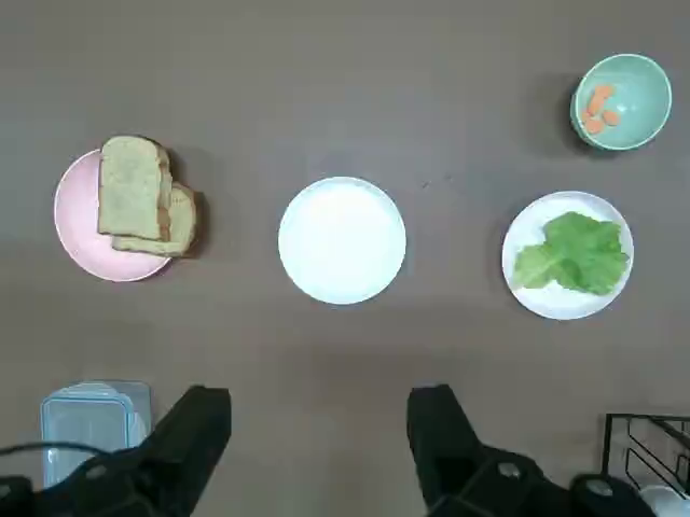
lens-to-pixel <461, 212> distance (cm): 61
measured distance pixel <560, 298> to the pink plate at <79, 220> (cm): 73
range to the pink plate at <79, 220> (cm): 63
